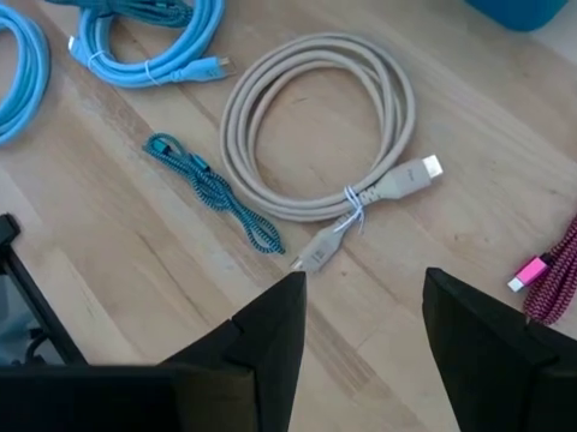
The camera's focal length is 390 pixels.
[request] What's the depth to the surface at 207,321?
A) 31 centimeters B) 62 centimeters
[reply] A
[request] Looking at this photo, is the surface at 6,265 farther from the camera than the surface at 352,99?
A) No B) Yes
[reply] B
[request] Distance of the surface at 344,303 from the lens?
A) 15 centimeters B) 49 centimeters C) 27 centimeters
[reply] C
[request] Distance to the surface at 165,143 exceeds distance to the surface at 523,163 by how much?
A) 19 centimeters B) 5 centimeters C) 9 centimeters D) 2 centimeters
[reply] C
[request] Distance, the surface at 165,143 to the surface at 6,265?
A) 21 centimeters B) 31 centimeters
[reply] A
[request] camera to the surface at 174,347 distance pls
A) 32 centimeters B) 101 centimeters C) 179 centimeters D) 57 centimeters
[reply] A
